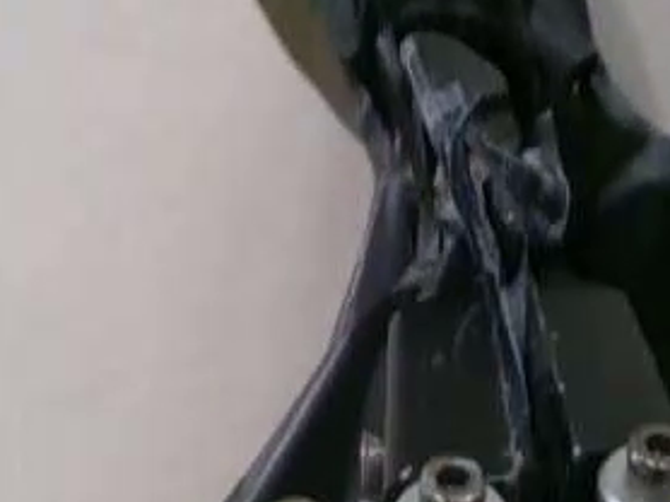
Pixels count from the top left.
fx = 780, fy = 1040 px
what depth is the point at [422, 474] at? 3.5in.
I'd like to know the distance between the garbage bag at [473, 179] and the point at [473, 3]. 1.0in.
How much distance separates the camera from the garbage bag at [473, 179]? 4.9in.
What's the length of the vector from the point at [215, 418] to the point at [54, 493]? 2.8in.
